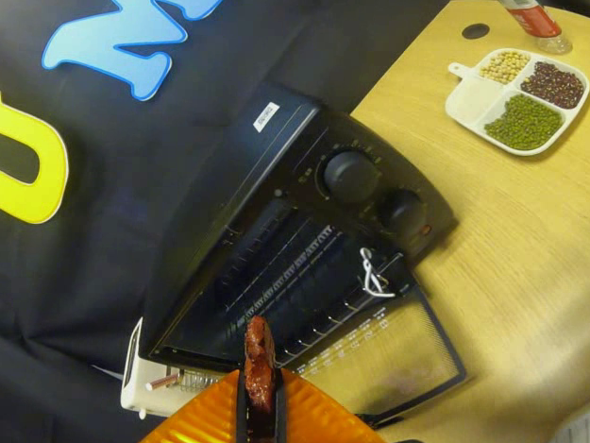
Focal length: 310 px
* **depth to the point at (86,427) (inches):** 27.6
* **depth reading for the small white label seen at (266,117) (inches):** 9.4
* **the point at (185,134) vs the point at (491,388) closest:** point at (491,388)
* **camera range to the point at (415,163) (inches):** 13.6
